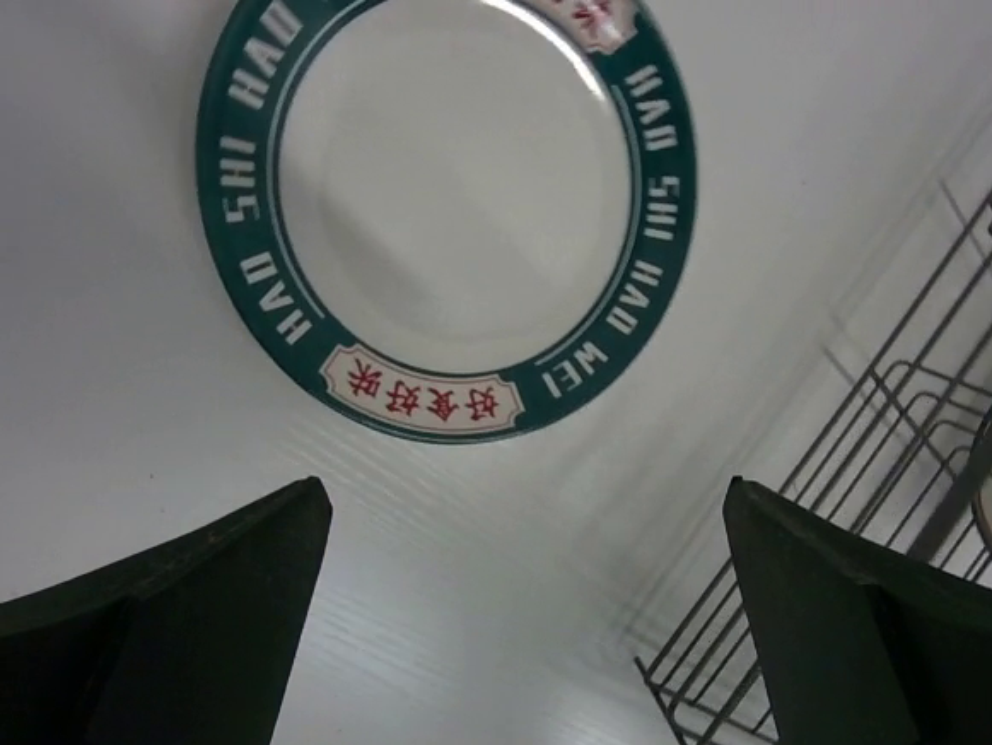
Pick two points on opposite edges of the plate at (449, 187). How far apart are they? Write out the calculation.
True size ≈ 17.8 cm
Edge pixels: (204, 221), (694, 221)
Apparent size = 694 - 204 = 490 px
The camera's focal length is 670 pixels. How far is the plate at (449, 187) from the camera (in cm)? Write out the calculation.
Distance = focal length × true size / apparent size = 670 × 17.8 / 490 = 24.3 cm
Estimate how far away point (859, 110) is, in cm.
31.1
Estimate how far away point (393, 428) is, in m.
0.243
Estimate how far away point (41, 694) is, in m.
0.065
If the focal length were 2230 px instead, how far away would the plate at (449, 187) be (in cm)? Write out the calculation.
Distance = focal length × true size / apparent size = 2230 × 17.8 / 490 = 81.0 cm
